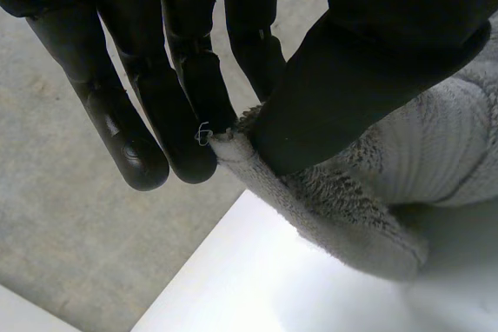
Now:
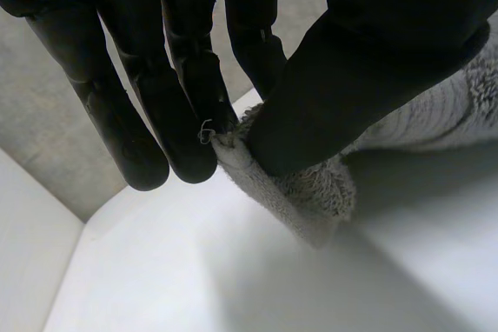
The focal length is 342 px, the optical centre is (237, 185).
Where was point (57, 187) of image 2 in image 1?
[88, 324]
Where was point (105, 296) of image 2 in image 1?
out of view
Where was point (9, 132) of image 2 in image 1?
[41, 288]
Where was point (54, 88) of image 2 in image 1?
[72, 241]
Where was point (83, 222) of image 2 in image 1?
out of view
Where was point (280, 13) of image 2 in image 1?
hidden
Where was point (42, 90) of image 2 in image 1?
[63, 246]
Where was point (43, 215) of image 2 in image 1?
out of view
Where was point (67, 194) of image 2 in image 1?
[97, 328]
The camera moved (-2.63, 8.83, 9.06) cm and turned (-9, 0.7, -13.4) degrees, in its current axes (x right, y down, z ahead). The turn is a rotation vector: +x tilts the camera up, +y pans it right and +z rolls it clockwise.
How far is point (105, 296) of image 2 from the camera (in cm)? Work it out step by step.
Match in image 1: out of view, so can't triangulate
Estimated depth ≈ 34.1 cm
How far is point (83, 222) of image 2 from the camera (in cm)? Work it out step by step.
Match in image 1: out of view, so can't triangulate
Estimated depth ≈ 61.3 cm
